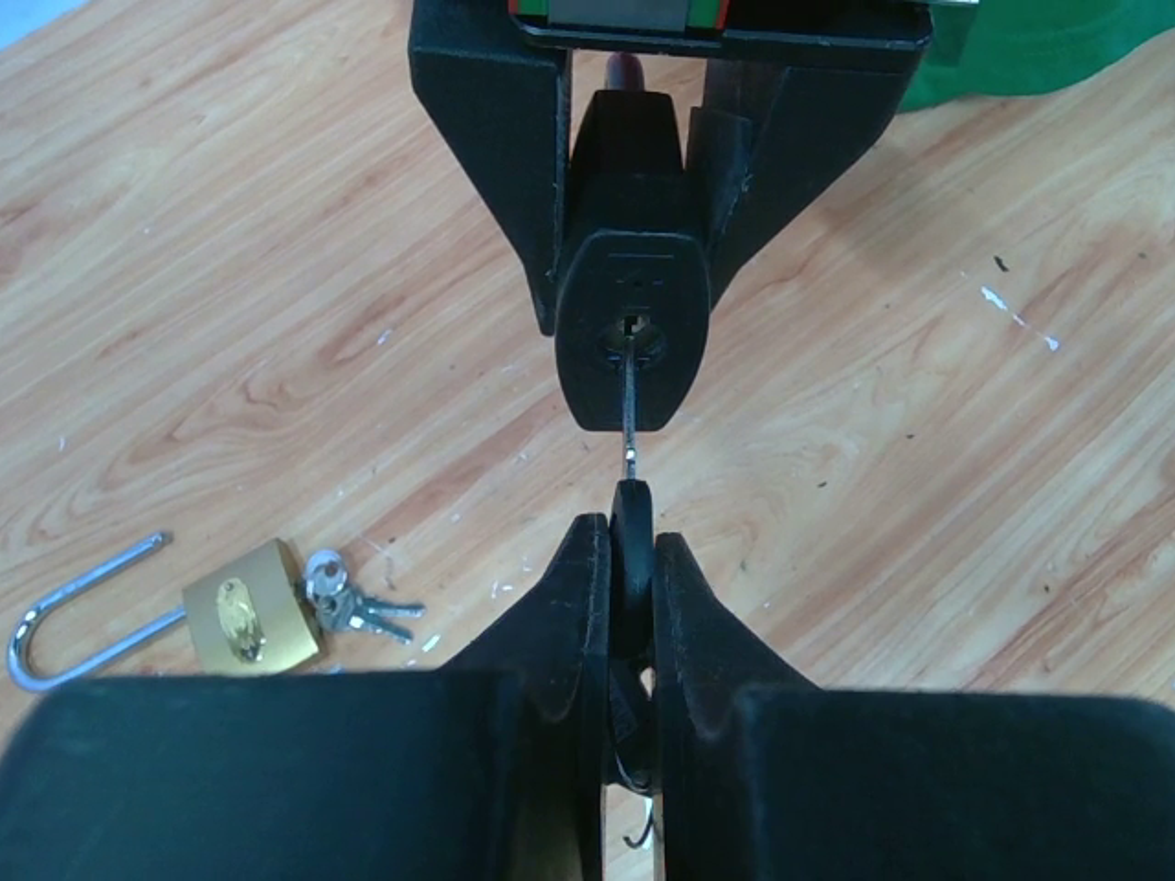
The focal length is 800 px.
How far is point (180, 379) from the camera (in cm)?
39.0
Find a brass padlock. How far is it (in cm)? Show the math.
Position in the image: (254, 632)
Edges: (191, 631), (302, 598)
Apparent size = √((302 − 191)² + (631 − 598)²) = 116 px
Real size ≈ 4.8 cm
Distance from the camera = focal length × real size / apparent size = 800 × 4.8 / 116 = 33.1 cm
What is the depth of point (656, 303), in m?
0.147
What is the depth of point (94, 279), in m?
0.420
